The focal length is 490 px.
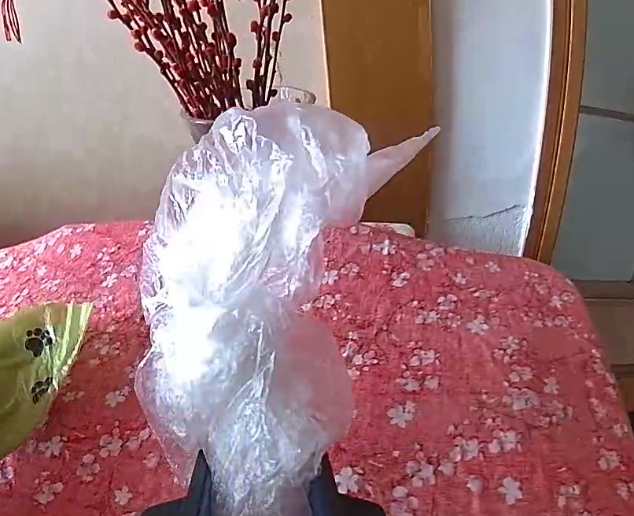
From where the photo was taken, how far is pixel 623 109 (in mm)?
996

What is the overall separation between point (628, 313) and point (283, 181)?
4.885ft

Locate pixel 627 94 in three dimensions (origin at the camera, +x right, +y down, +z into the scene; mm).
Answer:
(764, -434, 972)

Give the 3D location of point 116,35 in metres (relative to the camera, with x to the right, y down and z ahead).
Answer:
(-0.313, -0.383, 0.697)

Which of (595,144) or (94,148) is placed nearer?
(94,148)

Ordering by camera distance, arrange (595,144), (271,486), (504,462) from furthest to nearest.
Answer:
(595,144) > (504,462) > (271,486)

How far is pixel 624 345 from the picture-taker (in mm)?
1145

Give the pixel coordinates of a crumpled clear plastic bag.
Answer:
(241,295)

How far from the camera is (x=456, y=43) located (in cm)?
68.9

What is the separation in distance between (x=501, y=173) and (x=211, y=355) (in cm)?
81.0

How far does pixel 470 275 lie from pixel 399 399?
0.331 feet

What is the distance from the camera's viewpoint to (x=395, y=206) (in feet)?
2.738

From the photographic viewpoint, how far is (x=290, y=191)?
102mm

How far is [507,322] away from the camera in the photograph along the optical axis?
233mm

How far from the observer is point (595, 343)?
226 mm

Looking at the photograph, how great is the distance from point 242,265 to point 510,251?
885mm

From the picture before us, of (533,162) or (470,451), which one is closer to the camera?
(470,451)

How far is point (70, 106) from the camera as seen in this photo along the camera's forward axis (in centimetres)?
76.6
